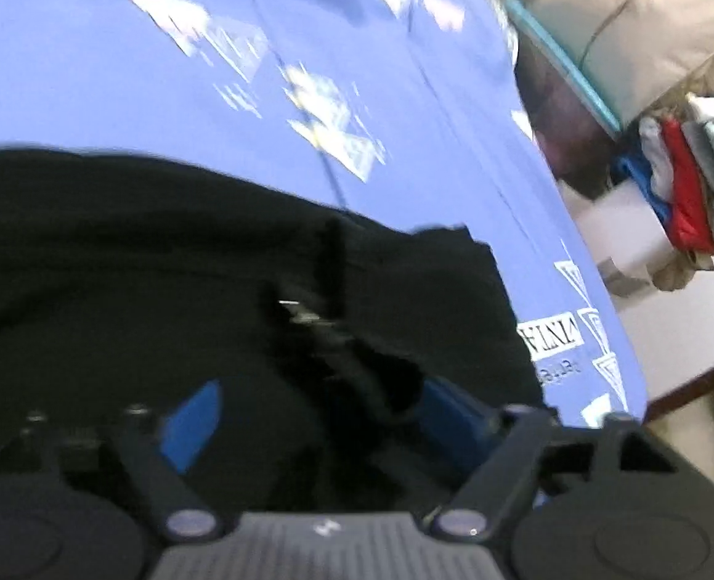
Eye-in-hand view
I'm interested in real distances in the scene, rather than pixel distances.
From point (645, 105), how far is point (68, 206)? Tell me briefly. Between point (645, 105) and point (68, 206), the distance is 767 millimetres.
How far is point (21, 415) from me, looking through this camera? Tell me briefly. Looking through the camera, point (21, 415) is about 130 millimetres away.
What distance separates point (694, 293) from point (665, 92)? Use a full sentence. Measured in 3D, the distance from point (694, 293) to point (665, 92) is 964 millimetres.
